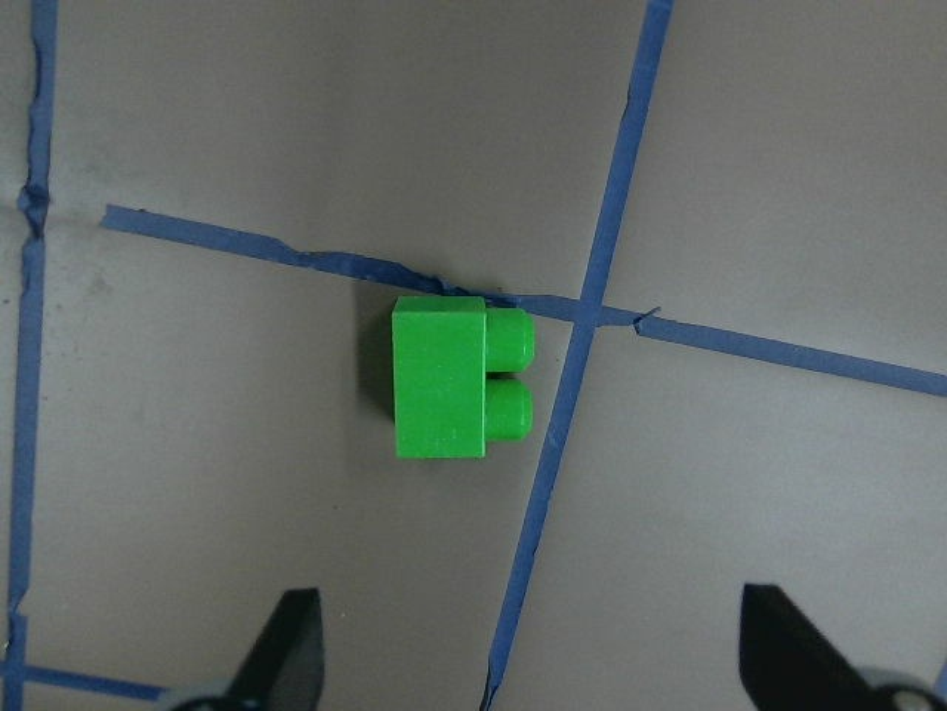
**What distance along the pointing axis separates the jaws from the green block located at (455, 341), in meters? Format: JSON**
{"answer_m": 0.114}

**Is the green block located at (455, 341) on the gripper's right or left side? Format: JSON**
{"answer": "left"}

